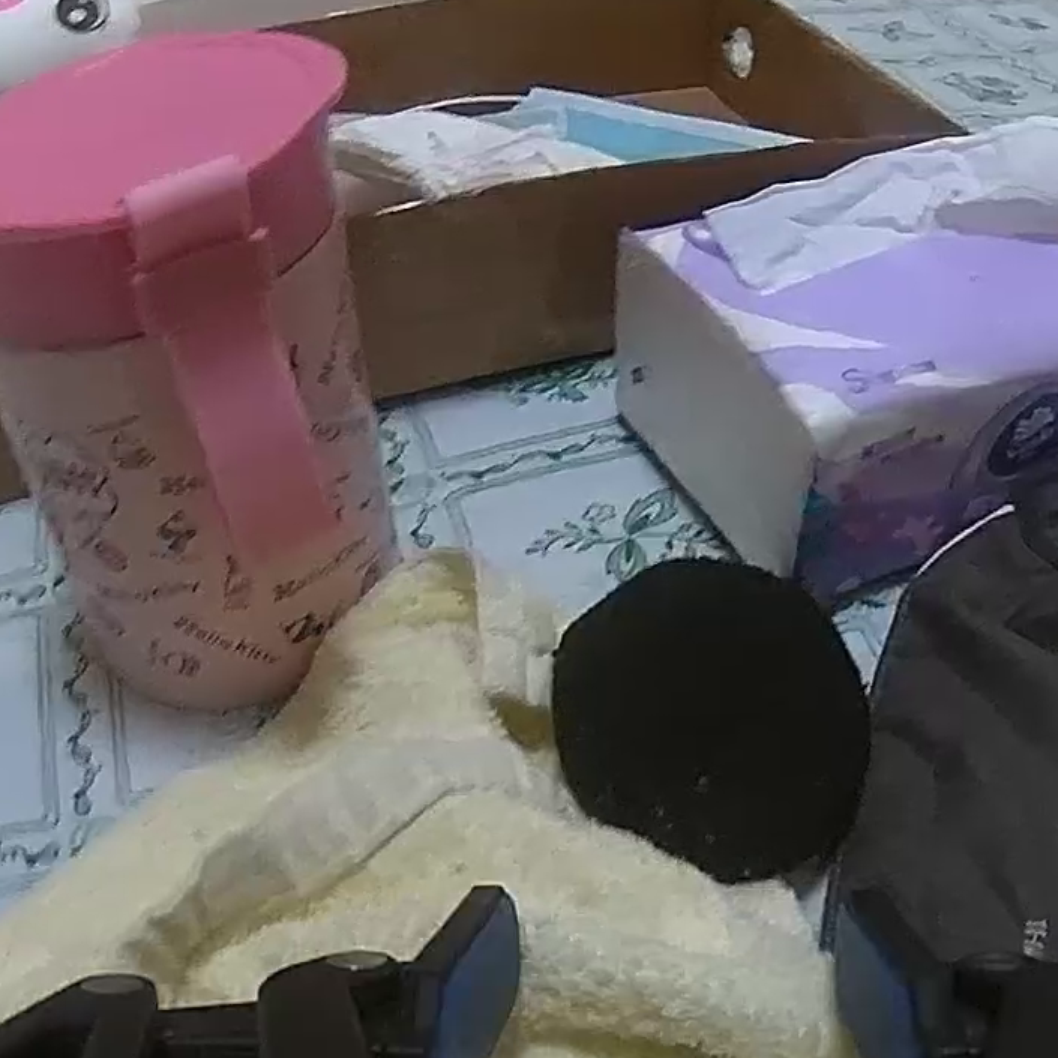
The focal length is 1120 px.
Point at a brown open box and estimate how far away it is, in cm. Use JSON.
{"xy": [473, 261], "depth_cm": 30.4}
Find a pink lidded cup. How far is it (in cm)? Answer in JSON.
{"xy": [188, 351], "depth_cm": 17.8}
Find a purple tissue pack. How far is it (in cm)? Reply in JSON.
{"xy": [923, 366], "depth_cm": 24.7}
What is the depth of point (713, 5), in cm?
47.2
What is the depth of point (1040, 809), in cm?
23.3
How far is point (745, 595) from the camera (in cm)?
25.7
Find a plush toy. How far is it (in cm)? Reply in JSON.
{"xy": [23, 14], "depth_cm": 40.4}
